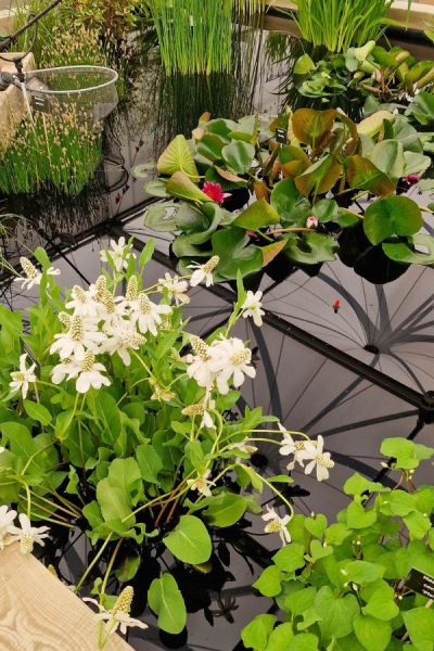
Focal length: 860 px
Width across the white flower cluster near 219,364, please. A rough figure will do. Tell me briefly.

About 5 centimetres across.

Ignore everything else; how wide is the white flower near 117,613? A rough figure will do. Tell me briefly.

About 4 centimetres.

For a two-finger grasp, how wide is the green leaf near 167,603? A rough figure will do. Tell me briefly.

Looks like 3 centimetres.

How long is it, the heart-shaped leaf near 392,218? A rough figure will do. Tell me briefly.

9 centimetres.

